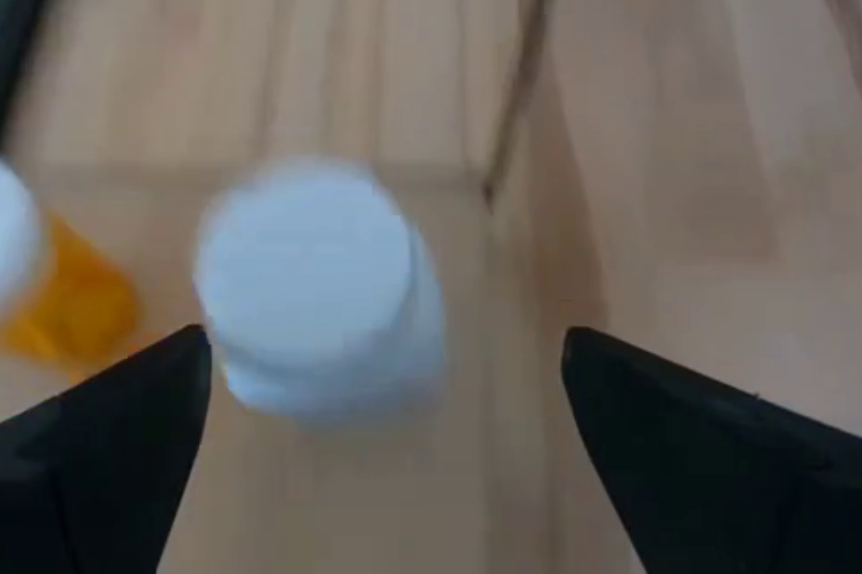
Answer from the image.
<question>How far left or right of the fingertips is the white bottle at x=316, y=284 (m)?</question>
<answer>left 0.015</answer>
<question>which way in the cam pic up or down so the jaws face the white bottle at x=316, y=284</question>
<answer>up</answer>
